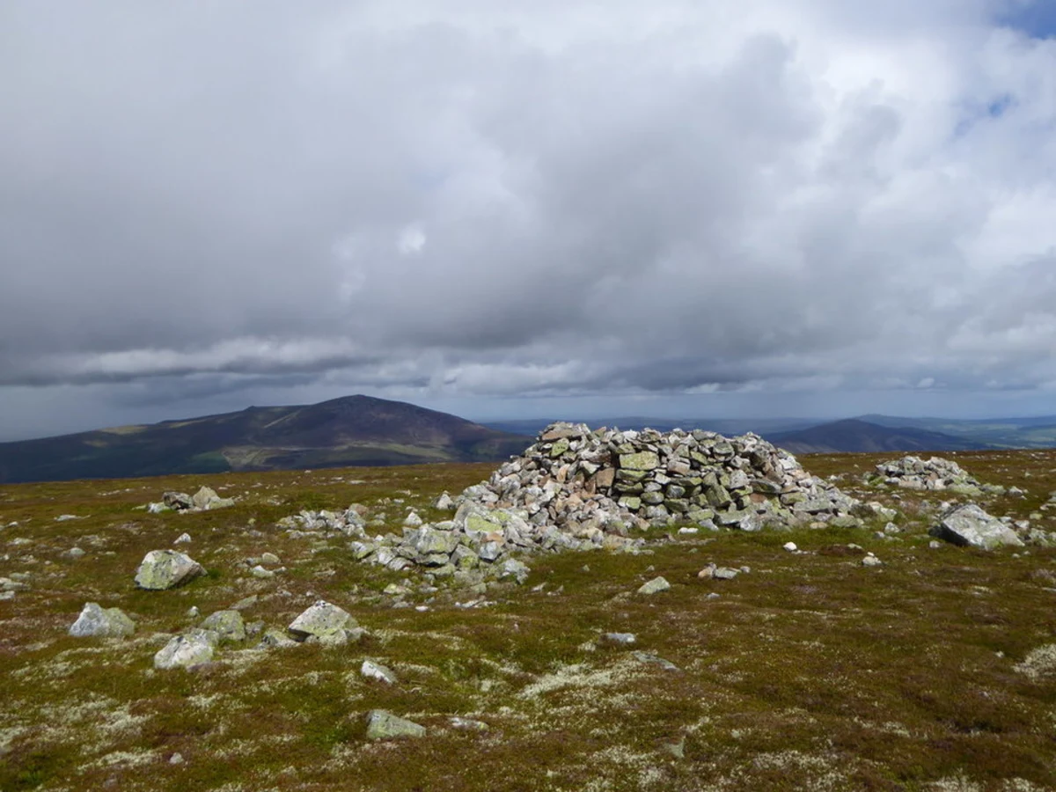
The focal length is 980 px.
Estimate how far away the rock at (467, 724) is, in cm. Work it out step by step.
Endpoints: (450, 722), (489, 728)
Actual size ≈ 20.2 cm
Apparent size = √((489 - 450)² + (728 - 722)²) = 39 px
Distance from the camera = focal length × actual size / apparent size = 980 × 20.2 / 39 = 507.6 cm
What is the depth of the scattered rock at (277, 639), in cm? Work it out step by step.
Endpoints: (261, 642), (297, 642)
Actual size ≈ 25.4 cm
Apparent size = 297 - 261 = 36 px
Distance from the camera = focal length × actual size / apparent size = 980 × 25.4 / 36 = 691.4 cm
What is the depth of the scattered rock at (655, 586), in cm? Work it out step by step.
Endpoints: (637, 592), (669, 583)
Actual size ≈ 30.3 cm
Apparent size = √((669 - 637)² + (592 - 583)²) = 33 px
Distance from the camera = focal length × actual size / apparent size = 980 × 30.3 / 33 = 899.8 cm
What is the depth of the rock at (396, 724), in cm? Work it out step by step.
Endpoints: (366, 728), (425, 728)
Actual size ≈ 29.9 cm
Apparent size = 425 - 366 = 59 px
Distance from the camera = focal length × actual size / apparent size = 980 × 29.9 / 59 = 496.6 cm
